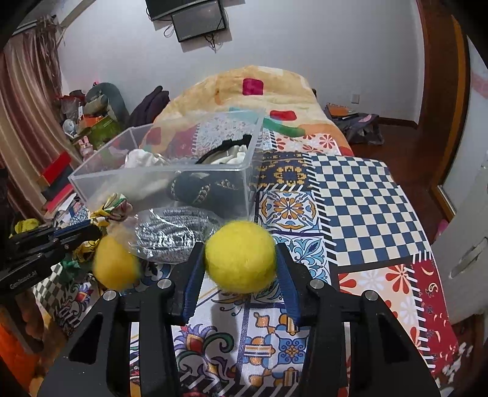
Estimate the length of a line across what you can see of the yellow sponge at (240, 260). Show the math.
True size ≈ 4.6 cm
Edge pixels: (240, 220), (240, 293)
Size in pixels = 293 - 220 = 73 px
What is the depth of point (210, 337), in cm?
10.9
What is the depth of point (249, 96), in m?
0.644
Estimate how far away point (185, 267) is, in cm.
9.0
